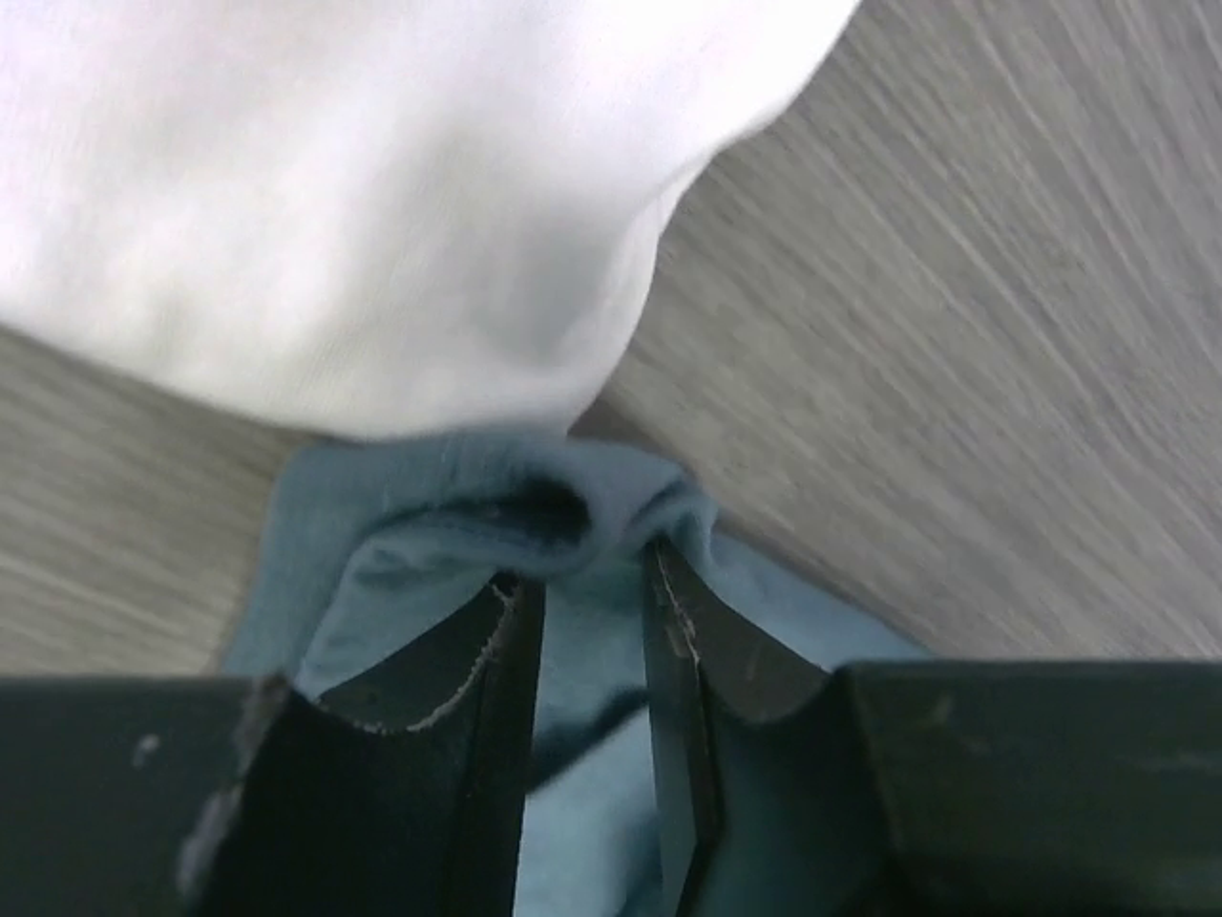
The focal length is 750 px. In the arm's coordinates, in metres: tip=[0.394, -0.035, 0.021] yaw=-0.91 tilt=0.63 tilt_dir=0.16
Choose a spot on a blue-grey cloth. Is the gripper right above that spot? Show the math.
Blue-grey cloth: at (384, 535)
Where the gripper would land: (596, 554)
Error right in the image ~ -0.039 m
Error up in the image ~ 0.011 m
Image right, in the arm's axes = (cos(yaw), sin(yaw)) = (cos(-0.91), sin(-0.91)) = (0.614, -0.790)
Image up, in the arm's axes = (-sin(yaw), cos(yaw)) = (0.790, 0.614)
Move = error right * image right + error up * image up = -0.039 * (0.614, -0.790) + 0.011 * (0.790, 0.614) = (-0.015, 0.038) m
Goal = tip + move = (0.394, -0.035) + (-0.015, 0.038) = (0.379, 0.003) m
Distance to move = sqrt((-0.015)**2 + 0.038**2) = 0.041 m
Lined up (within 0.02 m)? 0.041 >= 0.02, so no
